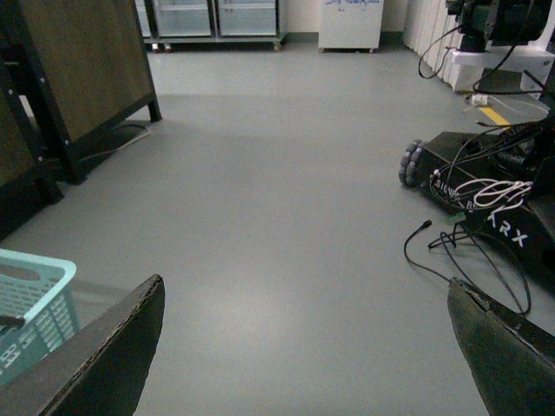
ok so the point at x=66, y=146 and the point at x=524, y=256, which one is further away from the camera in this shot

The point at x=66, y=146

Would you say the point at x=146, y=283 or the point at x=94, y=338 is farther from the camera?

The point at x=146, y=283

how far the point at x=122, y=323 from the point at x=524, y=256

Around 0.871 meters

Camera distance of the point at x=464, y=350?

Around 0.092 meters

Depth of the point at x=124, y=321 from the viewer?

Around 0.077 meters

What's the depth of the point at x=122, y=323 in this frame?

Around 0.077 meters

